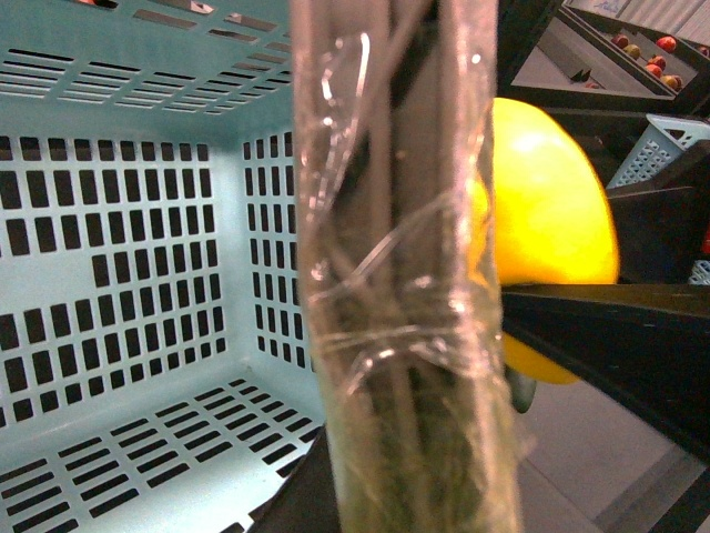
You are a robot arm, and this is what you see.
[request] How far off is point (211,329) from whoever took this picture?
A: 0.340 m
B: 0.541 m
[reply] A: 0.340 m
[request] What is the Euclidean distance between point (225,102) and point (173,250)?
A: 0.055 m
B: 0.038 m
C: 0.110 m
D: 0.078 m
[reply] C: 0.110 m
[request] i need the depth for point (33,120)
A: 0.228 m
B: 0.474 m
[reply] A: 0.228 m
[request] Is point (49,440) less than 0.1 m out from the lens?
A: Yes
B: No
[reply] B: No
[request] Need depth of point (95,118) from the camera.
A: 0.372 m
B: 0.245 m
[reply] B: 0.245 m
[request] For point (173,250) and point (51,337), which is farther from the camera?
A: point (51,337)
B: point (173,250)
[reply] B: point (173,250)
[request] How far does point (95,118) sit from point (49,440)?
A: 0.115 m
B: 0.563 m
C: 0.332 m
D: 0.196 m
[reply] D: 0.196 m
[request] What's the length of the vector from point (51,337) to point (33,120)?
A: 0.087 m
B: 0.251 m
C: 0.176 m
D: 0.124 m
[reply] D: 0.124 m
